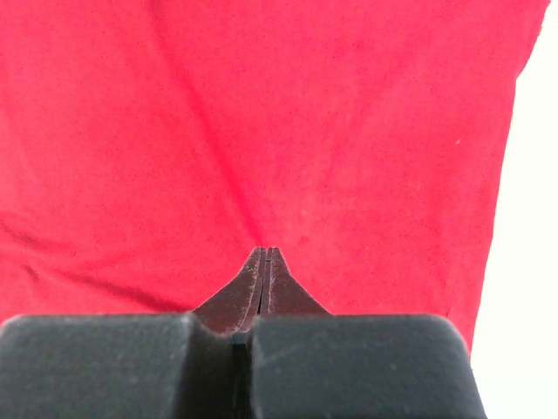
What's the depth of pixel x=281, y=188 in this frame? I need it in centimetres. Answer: 25.3 cm
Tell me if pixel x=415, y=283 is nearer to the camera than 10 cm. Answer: No
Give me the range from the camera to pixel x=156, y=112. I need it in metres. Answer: 0.245 m
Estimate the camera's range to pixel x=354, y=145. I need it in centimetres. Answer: 24.0 cm
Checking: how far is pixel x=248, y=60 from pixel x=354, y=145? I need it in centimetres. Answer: 9.2 cm
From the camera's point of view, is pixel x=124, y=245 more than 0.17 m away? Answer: Yes
